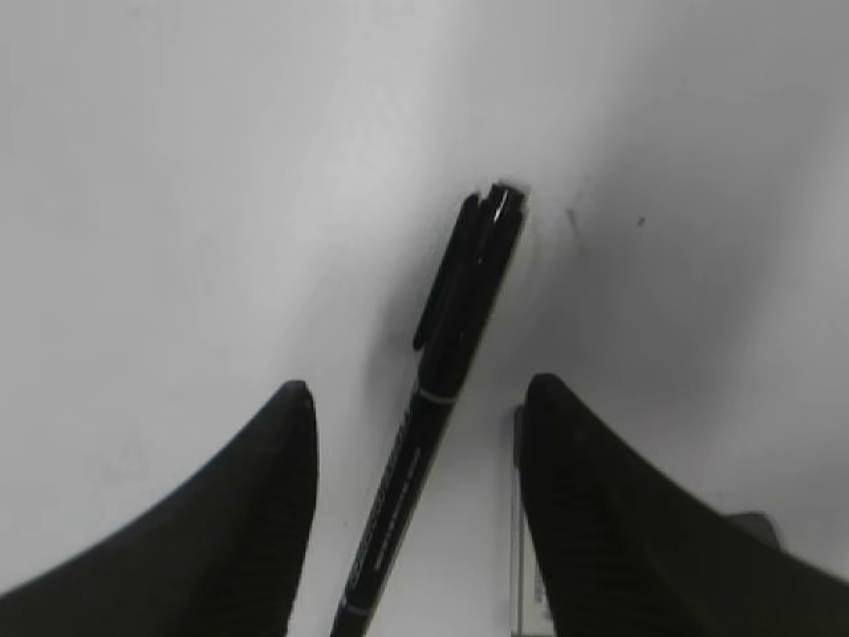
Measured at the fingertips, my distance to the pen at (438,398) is 1.7 cm.
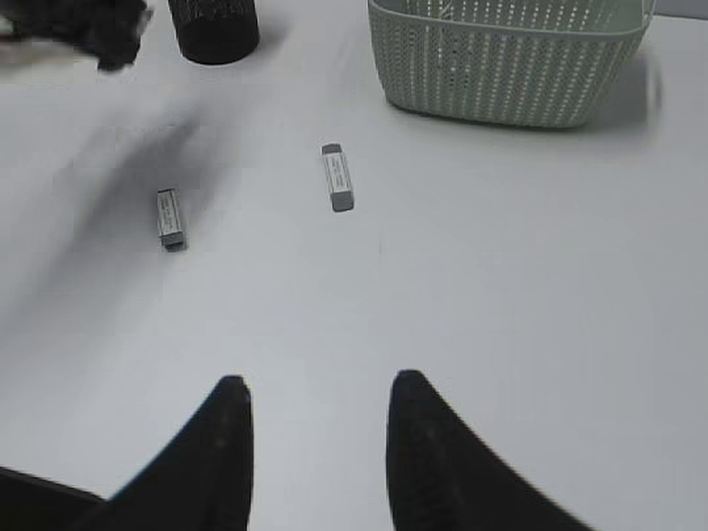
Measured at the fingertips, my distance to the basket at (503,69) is 39.8 cm.
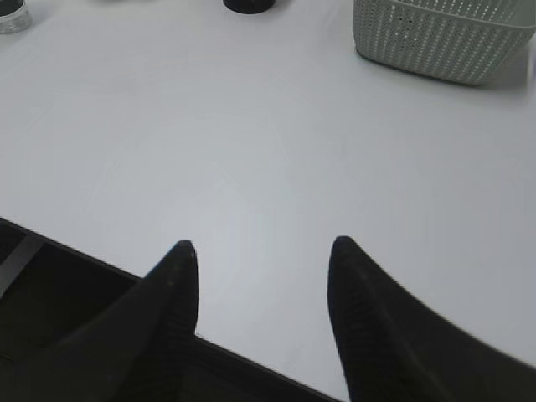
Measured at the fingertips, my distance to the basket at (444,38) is 40.4 cm.
